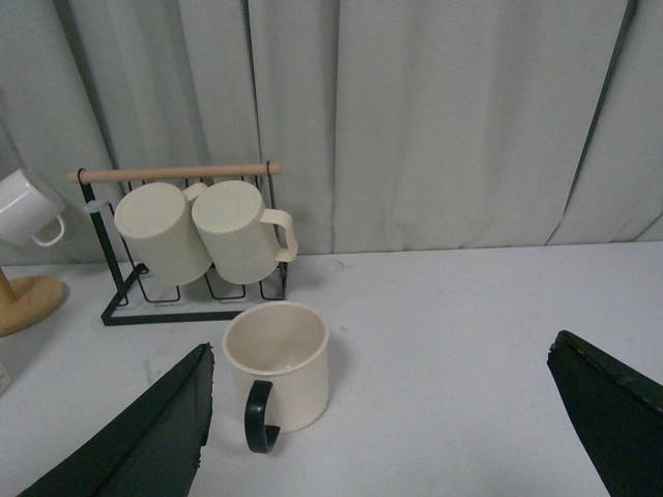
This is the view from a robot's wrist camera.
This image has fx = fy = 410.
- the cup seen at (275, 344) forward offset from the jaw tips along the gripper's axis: 25.4 cm
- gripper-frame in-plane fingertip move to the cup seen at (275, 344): left: 6.9 cm / down: 23.2 cm
